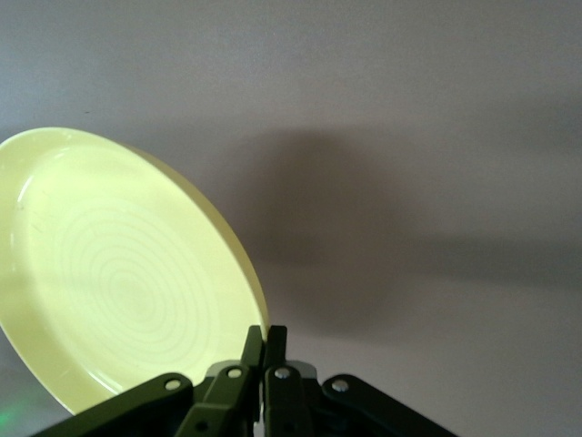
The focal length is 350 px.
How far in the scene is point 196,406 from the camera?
0.313 ft

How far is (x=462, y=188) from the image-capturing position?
0.816 ft

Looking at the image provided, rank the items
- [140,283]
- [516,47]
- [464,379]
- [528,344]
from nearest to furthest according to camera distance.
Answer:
[140,283] → [516,47] → [528,344] → [464,379]

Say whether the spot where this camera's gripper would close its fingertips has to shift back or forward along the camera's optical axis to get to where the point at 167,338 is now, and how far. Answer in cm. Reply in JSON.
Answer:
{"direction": "forward", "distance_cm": 3.3}

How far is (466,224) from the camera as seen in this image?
0.840ft

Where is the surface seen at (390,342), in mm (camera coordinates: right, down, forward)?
(87, 110, 314)

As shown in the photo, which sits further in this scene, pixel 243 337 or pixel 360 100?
pixel 360 100

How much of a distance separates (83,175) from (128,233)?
3.4 centimetres

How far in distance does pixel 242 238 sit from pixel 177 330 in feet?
0.476

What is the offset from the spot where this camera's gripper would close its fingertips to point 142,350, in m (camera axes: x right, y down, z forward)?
(-0.079, 0.018, 0.044)

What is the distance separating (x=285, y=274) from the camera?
0.327 metres

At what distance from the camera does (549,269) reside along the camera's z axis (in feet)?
0.812

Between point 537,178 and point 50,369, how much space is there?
0.334 m

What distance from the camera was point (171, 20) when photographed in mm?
278

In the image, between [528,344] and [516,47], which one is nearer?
[516,47]

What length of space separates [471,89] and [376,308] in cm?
18.5

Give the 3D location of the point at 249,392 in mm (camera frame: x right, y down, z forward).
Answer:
(-14, 56, 112)

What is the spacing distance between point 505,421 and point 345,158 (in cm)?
26.6

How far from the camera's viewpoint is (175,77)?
0.295 metres

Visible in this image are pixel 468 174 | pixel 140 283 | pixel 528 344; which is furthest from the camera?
pixel 528 344

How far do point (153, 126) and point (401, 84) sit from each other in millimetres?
217

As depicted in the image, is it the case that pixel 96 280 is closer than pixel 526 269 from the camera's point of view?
Yes

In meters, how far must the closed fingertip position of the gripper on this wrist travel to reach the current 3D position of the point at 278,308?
0.181

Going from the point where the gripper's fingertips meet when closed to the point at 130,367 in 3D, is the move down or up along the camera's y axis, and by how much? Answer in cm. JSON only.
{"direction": "down", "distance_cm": 3.1}

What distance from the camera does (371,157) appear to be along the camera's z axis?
0.863 feet

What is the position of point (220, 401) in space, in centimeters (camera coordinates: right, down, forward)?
(-2.1, 5.3, 10.2)

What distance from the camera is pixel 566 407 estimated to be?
0.279m
